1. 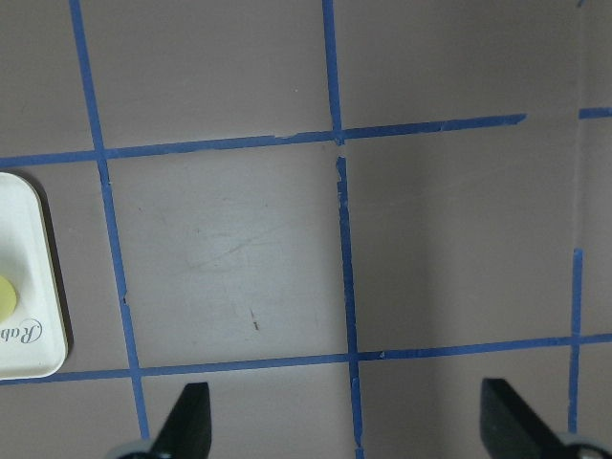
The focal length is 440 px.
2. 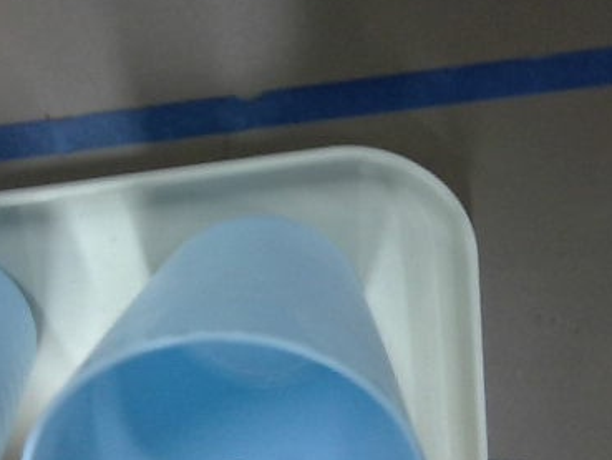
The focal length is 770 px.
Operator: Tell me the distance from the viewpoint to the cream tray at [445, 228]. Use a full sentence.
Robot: The distance between the lens and the cream tray at [445, 228] is 0.21 metres.
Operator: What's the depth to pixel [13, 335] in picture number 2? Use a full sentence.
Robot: From the look of it, pixel [13, 335] in picture number 2 is 0.20 metres from the camera.
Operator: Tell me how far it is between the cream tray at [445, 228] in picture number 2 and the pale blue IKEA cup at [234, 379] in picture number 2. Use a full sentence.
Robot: The vector from the cream tray at [445, 228] in picture number 2 to the pale blue IKEA cup at [234, 379] in picture number 2 has a length of 0.07 metres.
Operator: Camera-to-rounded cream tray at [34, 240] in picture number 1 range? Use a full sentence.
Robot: Seen from the camera, the rounded cream tray at [34, 240] in picture number 1 lies at a depth of 0.46 metres.
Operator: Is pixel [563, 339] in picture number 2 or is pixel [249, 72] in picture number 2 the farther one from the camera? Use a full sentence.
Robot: In terms of distance to the camera, between pixel [563, 339] in picture number 2 and pixel [249, 72] in picture number 2 the larger belongs to pixel [563, 339] in picture number 2.
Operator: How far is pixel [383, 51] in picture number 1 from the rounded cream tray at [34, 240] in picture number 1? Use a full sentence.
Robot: A straight line from pixel [383, 51] in picture number 1 to the rounded cream tray at [34, 240] in picture number 1 would be 0.40 metres long.
